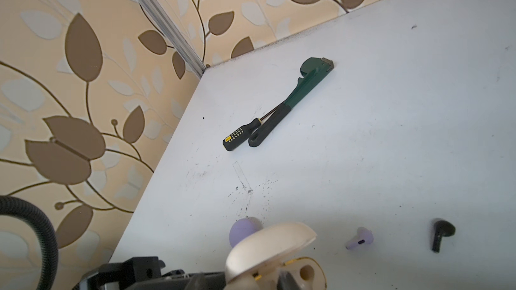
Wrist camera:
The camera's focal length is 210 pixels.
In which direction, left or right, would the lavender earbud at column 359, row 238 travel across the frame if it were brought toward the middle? Left
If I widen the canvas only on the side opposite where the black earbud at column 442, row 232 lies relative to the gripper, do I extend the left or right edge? Left
